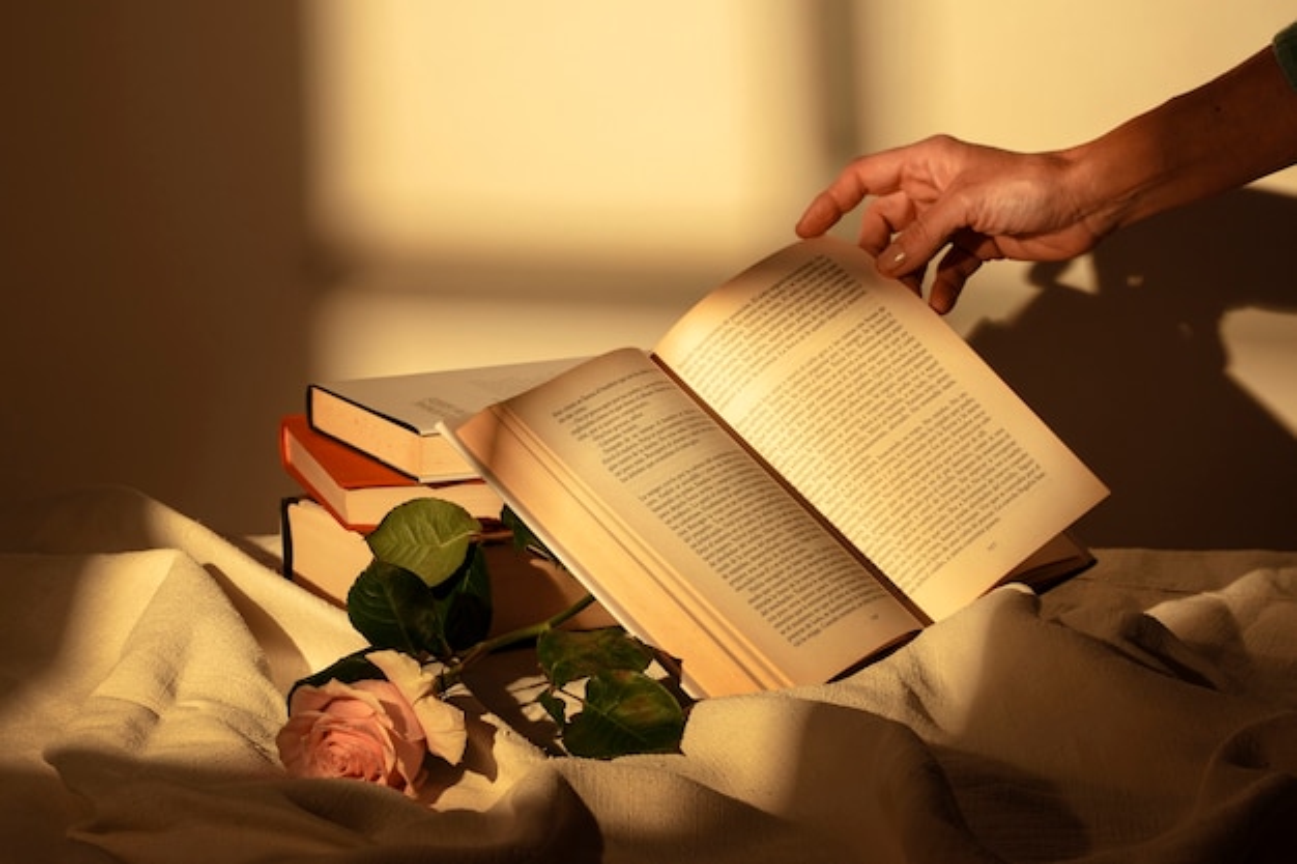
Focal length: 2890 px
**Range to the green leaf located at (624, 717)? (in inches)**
53.6 in.

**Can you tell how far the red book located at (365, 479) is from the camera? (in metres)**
1.541 m.

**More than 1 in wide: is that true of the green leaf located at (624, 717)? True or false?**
True.

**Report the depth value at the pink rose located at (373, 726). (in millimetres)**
1322 mm.

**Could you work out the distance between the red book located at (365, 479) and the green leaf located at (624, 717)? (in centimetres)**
25.3 cm.

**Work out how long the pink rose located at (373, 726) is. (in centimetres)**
8.6 cm.

